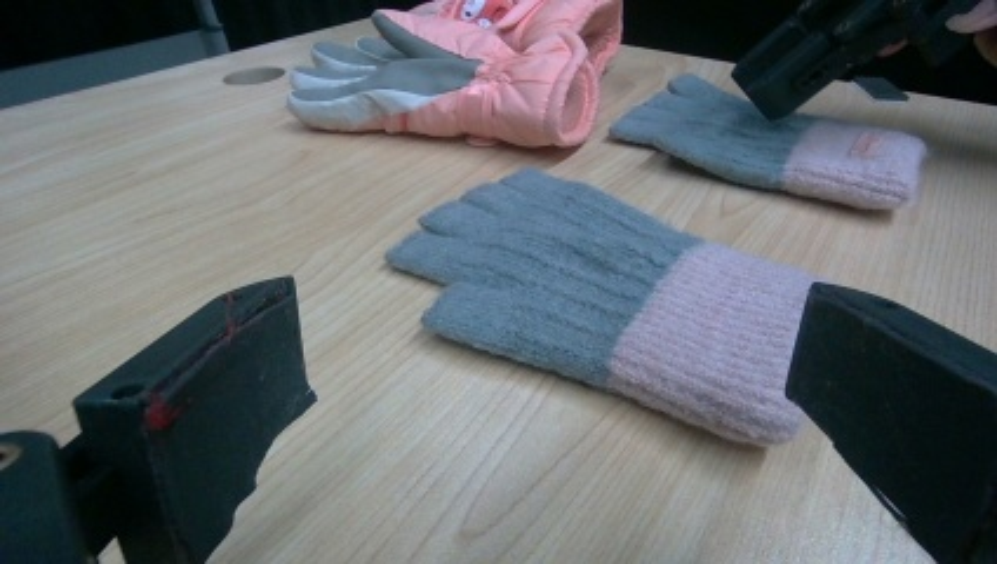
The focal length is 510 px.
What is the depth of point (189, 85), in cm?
41.1
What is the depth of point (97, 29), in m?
1.34
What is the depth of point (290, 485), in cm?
13.8
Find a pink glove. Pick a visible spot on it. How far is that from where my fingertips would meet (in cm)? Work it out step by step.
Where the fingertips would meet: pixel (542, 316), depth ≈ 11.4 cm
Pink glove: pixel (466, 88), depth ≈ 28.5 cm
Forward = object depth - fingertip depth = 28.5 - 11.4 = 17.1 cm
Right of the fingertips ≈ -2.7 cm
Down from the fingertips ≈ -11.6 cm
Straight-line distance = √(forward² + right² + down²) = √(17.1² + (-2.7)² + (-11.6)²) = 20.8 cm
